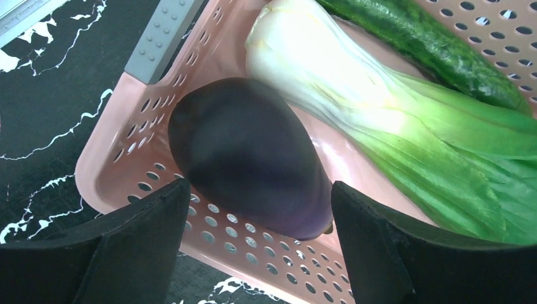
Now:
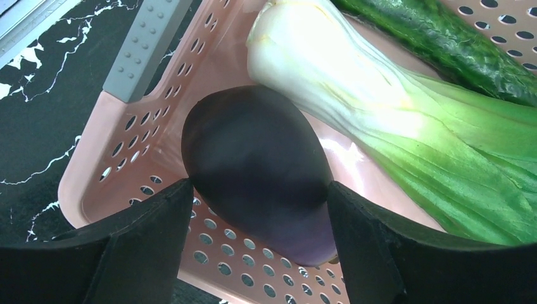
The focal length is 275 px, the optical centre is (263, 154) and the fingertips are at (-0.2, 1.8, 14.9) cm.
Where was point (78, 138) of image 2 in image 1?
[84, 115]
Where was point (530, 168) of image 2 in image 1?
[497, 162]
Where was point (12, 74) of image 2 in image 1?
[22, 47]
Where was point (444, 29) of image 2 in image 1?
[424, 35]
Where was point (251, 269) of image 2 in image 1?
[252, 246]
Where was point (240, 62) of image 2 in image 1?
[239, 57]
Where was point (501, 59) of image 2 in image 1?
[475, 61]
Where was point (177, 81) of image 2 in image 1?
[184, 70]
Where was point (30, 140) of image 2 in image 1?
[34, 115]
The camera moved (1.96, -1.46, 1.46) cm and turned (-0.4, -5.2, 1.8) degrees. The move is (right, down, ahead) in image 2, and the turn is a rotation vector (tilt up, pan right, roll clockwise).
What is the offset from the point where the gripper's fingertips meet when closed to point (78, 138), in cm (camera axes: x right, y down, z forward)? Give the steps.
Same point in image 1: (84, 115)
Lens distortion: small
Without the rotation = (84, 115) rotated by (0.4, 5.2, -1.8) degrees = (116, 120)
Disparity in x = 116 - 78 = 38 px
Pixels from centre = 116 - 263 = -147 px
Depth = (focal length * move right - pixels from centre * move ahead) / disparity = (275 * 1.96 - (-147) * 1.46) / 38 = (539 - (-214.62)) / 38 = 753.62 / 38 = 19.8 cm
Right of the camera ~ -13.5 cm
Down from the camera ~ -1.2 cm
From the fingertips = (right, down, depth) - fingertips = (-13.5, -1.2, 19.8) - (-0.2, 1.8, 14.9) = (-13.3, -3.0, 4.9) cm
Would the fingertips close on that exact spot? no
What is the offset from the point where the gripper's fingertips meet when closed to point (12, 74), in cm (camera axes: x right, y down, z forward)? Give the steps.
Same point in image 1: (22, 47)
Lens distortion: small
Without the rotation = (22, 47) rotated by (0.4, 5.2, -1.8) degrees = (60, 59)
Disparity in x = 60 - 12 = 48 px
Pixels from centre = 60 - 263 = -203 px
Depth = (focal length * move right - pixels from centre * move ahead) / disparity = (275 * 1.96 - (-203) * 1.46) / 48 = (539 - (-296.38)) / 48 = 835.38 / 48 = 17.4 cm
Right of the camera ~ -16.1 cm
Down from the camera ~ -5.2 cm
From the fingertips = (right, down, depth) - fingertips = (-16.1, -5.2, 17.4) - (-0.2, 1.8, 14.9) = (-15.9, -7.0, 2.5) cm
Would the fingertips close on that exact spot? no
